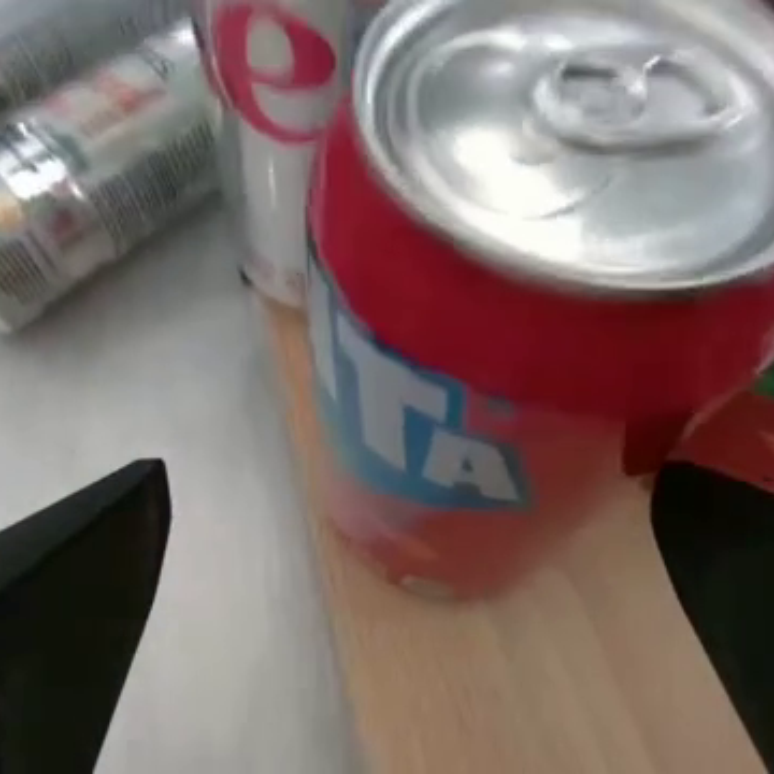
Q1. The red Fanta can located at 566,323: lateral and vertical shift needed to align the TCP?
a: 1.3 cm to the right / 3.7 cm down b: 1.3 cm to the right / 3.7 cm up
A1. b

